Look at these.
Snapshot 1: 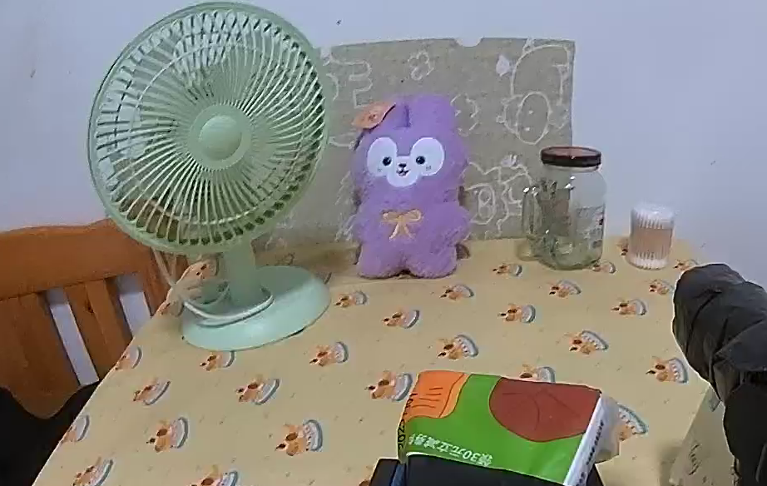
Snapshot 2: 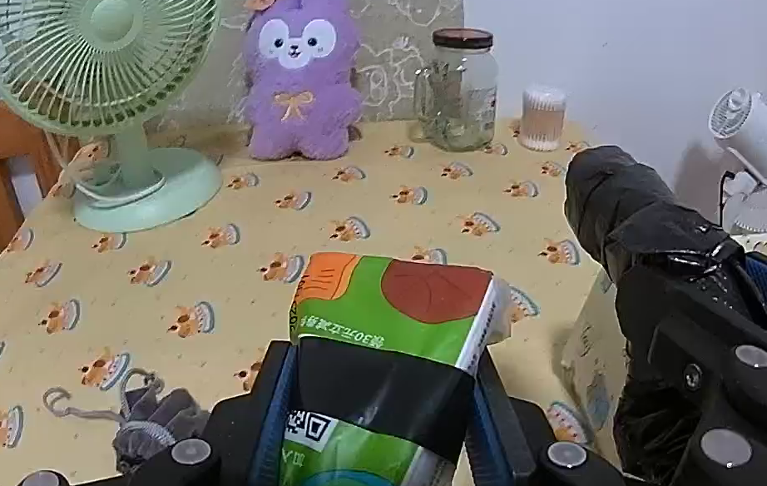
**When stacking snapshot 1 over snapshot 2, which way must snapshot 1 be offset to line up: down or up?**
up

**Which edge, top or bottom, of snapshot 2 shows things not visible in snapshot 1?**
bottom

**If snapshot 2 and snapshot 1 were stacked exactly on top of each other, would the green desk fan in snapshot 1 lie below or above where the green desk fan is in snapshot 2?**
below

